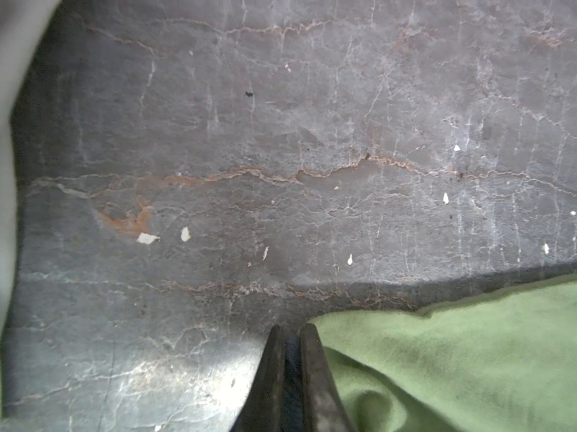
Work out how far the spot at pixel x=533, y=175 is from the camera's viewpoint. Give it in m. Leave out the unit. 0.128
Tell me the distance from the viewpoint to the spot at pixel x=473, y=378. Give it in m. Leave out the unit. 0.120
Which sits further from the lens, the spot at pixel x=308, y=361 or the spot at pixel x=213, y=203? spot at pixel x=213, y=203
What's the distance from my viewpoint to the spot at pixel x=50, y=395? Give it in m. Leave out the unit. 0.096
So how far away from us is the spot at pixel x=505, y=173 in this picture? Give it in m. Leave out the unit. 0.125
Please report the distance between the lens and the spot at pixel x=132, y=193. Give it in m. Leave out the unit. 0.096
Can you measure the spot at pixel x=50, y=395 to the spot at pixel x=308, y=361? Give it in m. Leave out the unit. 0.101
